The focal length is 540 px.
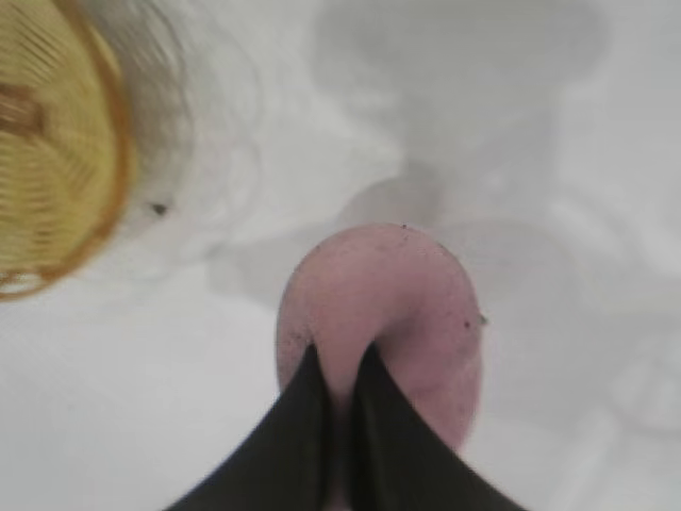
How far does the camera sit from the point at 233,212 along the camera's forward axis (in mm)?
198

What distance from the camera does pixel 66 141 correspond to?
0.617ft

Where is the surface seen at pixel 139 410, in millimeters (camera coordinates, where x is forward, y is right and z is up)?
(233, -86, -70)

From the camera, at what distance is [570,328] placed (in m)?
0.193

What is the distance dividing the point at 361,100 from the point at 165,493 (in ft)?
0.623

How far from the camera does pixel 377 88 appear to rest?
17.8 centimetres

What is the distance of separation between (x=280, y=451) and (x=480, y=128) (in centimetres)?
13.1

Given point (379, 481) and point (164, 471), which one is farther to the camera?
point (164, 471)

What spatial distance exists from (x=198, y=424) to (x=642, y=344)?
17.3cm

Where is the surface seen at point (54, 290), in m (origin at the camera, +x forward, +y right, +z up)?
(0.221, -0.116, -0.018)

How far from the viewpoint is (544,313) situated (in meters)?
0.193

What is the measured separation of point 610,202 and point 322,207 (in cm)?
9.5

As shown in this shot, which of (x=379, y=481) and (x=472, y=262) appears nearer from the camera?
(x=379, y=481)

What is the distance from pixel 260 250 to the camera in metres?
0.202

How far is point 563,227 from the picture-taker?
0.184 meters

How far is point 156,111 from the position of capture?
0.625 feet

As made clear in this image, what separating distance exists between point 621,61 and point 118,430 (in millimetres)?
238

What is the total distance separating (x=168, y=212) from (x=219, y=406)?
0.082m

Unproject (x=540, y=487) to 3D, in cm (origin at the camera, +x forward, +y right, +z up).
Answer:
(21.0, 7.5, -9.3)

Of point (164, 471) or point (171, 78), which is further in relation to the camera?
point (164, 471)

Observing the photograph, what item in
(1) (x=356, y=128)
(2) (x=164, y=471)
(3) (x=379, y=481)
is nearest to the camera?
(3) (x=379, y=481)

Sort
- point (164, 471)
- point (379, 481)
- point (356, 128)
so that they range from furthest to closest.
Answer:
point (164, 471)
point (356, 128)
point (379, 481)

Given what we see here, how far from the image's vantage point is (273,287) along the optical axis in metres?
0.205
